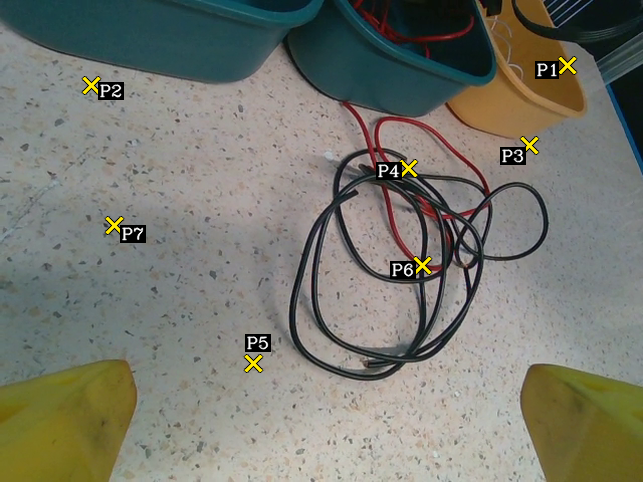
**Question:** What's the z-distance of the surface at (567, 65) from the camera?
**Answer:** 406 mm.

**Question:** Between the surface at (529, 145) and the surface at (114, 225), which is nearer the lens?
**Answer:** The surface at (114, 225).

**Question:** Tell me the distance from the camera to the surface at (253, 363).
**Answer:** 184 mm.

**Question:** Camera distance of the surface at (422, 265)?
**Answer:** 258 mm.

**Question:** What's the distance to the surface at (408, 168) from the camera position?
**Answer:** 290 mm.

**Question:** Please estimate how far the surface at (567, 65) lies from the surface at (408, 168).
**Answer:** 260 mm.

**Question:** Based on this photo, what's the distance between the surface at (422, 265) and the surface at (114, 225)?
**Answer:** 181 mm.

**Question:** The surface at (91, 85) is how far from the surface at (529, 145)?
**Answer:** 433 mm.

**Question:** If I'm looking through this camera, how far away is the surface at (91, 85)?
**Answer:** 188 mm.

